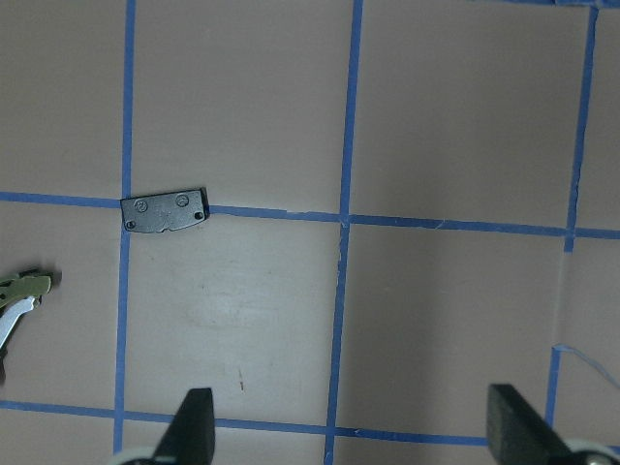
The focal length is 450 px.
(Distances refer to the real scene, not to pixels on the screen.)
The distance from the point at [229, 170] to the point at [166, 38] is 15.6 centimetres.
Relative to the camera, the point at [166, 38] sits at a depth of 47.8 centimetres.
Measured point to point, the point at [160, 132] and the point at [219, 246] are 13.9 centimetres apart.
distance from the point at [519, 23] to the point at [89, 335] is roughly 57.6 centimetres
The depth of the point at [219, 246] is 49.1 centimetres.
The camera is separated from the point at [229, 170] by 48.6 centimetres.
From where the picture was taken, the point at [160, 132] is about 48.4 centimetres away.
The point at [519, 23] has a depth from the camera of 47.0 centimetres.
